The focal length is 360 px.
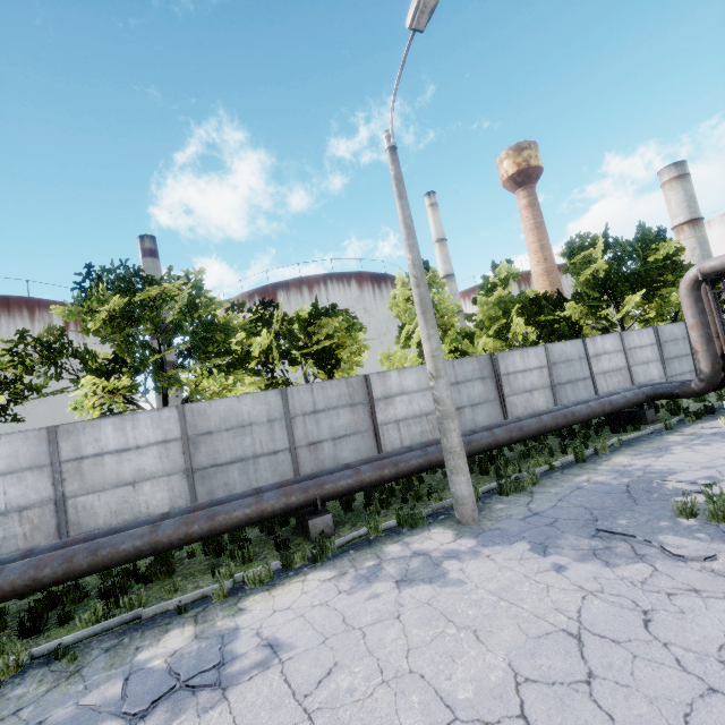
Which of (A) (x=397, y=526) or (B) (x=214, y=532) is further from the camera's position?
(A) (x=397, y=526)

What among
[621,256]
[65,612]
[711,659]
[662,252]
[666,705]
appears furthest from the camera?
[621,256]

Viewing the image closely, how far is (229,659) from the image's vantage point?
15.6 feet

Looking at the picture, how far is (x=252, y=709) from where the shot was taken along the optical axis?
153 inches

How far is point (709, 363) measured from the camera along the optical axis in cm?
1245

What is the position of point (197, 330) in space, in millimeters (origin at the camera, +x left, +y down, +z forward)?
(5581, -1093, 12273)

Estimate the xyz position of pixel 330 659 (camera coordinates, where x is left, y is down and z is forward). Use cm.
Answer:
(39, 361, 440)

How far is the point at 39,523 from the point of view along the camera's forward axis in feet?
28.6

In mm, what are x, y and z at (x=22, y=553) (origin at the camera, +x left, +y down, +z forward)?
(6658, 3733, 7090)

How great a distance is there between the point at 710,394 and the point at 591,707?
20106mm

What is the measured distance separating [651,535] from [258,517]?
23.4 ft

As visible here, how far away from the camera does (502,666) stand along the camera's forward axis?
12.5 ft

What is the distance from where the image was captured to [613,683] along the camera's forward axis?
3.39 m

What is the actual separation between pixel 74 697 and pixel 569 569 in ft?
22.5

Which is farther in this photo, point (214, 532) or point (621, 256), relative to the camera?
point (621, 256)

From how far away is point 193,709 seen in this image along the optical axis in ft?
13.2

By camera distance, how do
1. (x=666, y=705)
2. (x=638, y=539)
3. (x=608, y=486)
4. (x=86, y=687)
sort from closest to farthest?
(x=666, y=705) → (x=86, y=687) → (x=638, y=539) → (x=608, y=486)

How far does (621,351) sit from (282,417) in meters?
17.3

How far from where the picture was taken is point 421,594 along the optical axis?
541 cm

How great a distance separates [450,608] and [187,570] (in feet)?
19.7

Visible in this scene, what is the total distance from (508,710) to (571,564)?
9.13ft

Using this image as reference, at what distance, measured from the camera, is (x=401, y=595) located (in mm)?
5480

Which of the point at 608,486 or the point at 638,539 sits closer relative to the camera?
the point at 638,539
